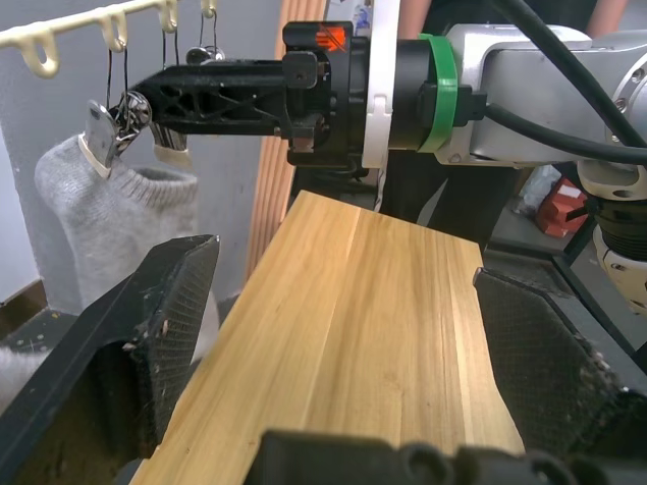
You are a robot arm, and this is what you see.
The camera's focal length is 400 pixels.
Query: Give me the depth of the point at column 229, row 353. Roughly is fine.
Result: 0.37 m
Query: Roughly how far is the point at column 229, row 353 from the point at column 418, row 282 in the actual scene? Roughly is fine.
Result: 0.23 m
Query: The point at column 531, row 375 to the point at column 281, row 114, how far? Roughly is fine.
Result: 0.12 m
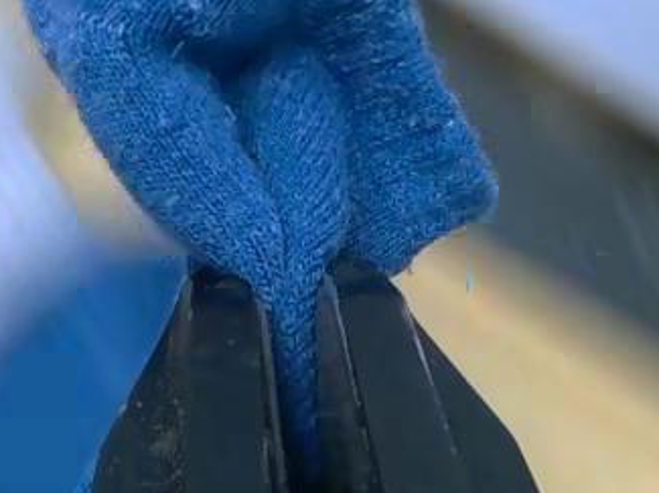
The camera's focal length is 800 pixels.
Query: Give me the depth of the point at column 138, row 47. Roughly is fine.
Result: 0.09 m
Query: Roughly how far is the point at column 467, row 394 from the point at column 138, row 47 in the actual scene? Roughly is fine.
Result: 0.05 m
Query: The point at column 242, row 254 to the point at column 171, row 23, how far? Roughly is fine.
Result: 0.03 m
